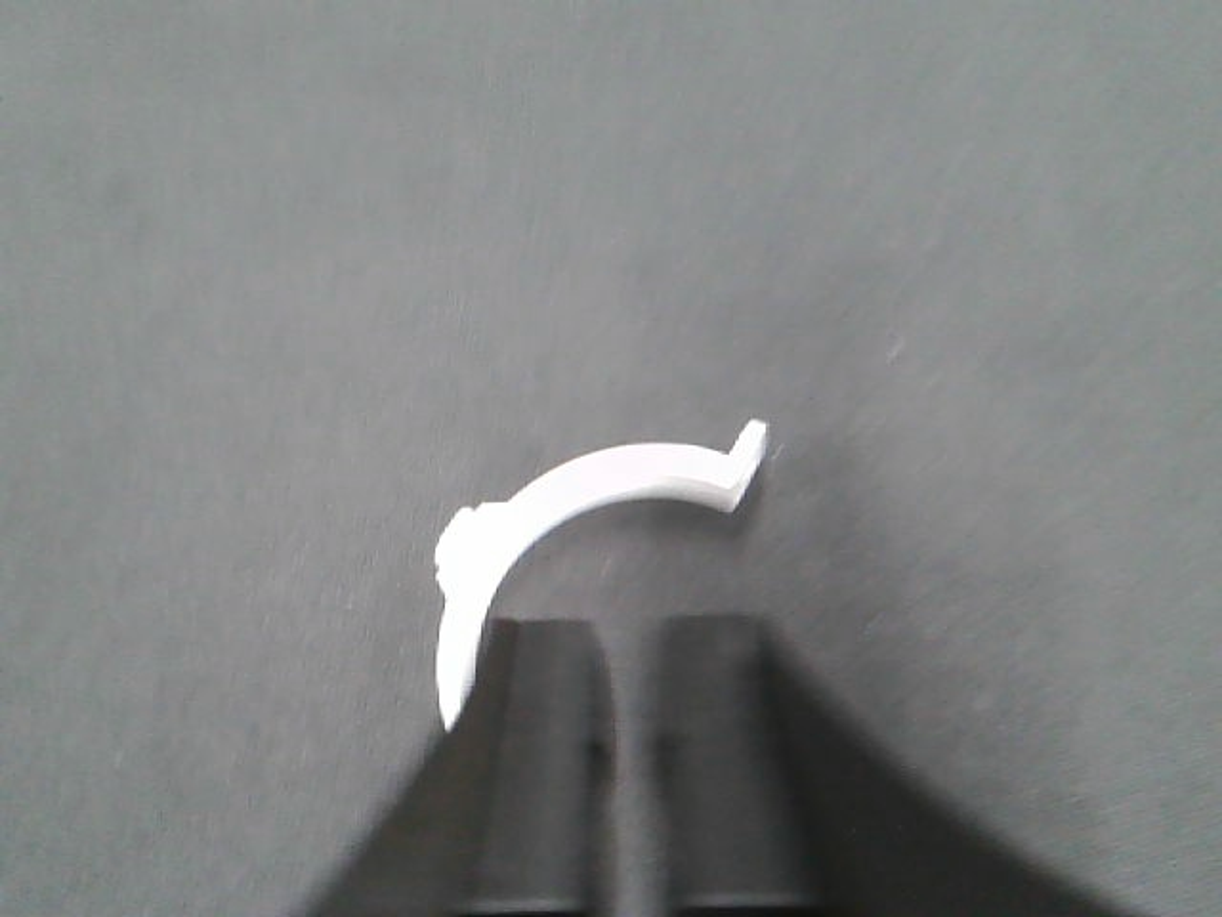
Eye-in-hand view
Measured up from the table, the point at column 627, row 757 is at 1.5 cm.
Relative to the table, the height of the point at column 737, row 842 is 21.9 cm.
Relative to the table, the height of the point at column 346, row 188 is 0.0 cm.
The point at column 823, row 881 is 22.4 cm above the table.
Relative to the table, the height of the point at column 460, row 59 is 0.0 cm.
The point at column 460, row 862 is 22.3 cm above the table.
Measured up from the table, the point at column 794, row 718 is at 20.7 cm.
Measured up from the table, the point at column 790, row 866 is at 22.2 cm.
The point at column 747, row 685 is 20.3 cm above the table.
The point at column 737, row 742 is 20.9 cm above the table.
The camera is 29.7 cm above the table.
